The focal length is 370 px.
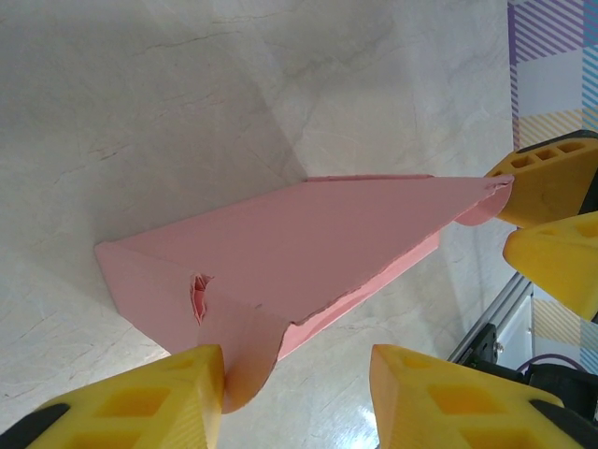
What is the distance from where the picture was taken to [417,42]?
1.208 ft

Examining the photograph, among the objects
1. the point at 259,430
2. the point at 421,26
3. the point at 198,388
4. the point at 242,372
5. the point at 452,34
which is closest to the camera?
the point at 198,388

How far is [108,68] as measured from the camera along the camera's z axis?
180 millimetres

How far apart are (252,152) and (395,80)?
0.610ft

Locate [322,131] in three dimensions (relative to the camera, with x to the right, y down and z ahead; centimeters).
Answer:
(2.3, -7.3, 28.5)

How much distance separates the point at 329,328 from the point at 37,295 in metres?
0.210

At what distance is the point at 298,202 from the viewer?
0.677 feet

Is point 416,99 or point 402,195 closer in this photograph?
point 402,195

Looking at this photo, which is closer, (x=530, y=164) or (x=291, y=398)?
(x=530, y=164)

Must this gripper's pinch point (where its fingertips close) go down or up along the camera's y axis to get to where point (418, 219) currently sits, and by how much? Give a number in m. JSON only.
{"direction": "up", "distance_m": 0.038}

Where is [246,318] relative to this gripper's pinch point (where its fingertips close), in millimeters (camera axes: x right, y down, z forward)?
(-13, -11, 2)

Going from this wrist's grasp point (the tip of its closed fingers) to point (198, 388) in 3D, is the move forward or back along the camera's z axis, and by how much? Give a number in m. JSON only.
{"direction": "back", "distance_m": 0.022}

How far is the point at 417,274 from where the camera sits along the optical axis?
1.312 feet

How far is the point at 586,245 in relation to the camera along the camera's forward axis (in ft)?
0.438

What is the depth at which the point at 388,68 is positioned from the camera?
0.338 metres

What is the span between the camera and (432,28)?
0.386 meters

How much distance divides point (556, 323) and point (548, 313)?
2.0 cm

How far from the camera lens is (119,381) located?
2.80 inches

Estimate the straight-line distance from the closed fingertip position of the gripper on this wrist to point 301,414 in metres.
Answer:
0.230

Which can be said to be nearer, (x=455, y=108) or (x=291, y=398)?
(x=291, y=398)

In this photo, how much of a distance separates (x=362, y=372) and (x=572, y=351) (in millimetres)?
585

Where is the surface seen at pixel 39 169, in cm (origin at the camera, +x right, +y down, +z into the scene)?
(-11.5, -2.5, 16.4)

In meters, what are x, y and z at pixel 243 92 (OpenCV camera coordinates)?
(-0.032, -0.085, 0.234)

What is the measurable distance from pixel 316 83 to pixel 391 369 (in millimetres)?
243

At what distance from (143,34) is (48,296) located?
139 mm

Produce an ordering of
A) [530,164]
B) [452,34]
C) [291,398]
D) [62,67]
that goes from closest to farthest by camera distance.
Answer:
[62,67] → [530,164] → [291,398] → [452,34]

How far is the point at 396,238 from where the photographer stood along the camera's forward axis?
12.6cm
